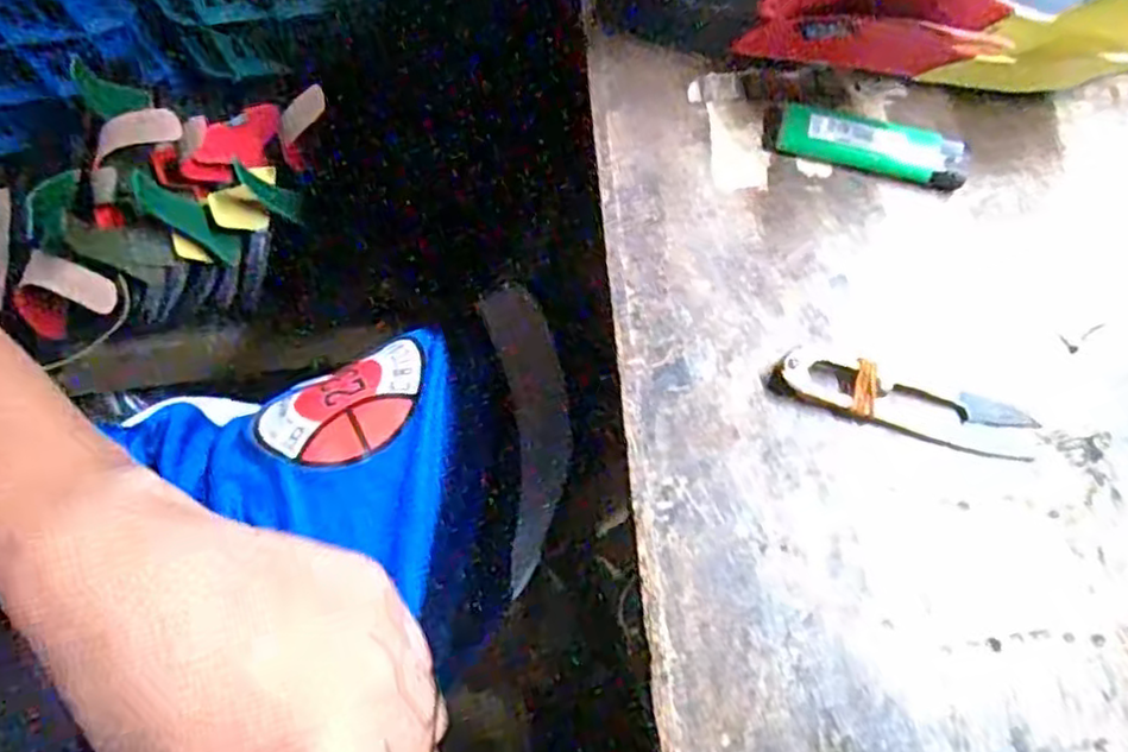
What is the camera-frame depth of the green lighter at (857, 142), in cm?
35.6
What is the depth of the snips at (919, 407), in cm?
31.7
